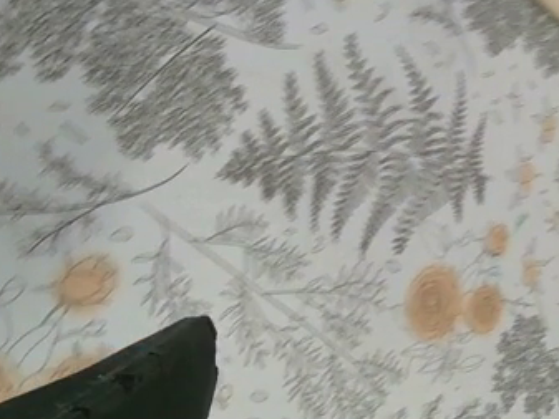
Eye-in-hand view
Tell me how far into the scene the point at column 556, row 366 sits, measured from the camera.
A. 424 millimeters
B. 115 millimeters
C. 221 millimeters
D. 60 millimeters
A
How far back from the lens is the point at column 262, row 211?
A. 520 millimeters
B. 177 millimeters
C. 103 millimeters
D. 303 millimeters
D
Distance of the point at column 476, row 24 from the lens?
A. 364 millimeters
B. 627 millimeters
A
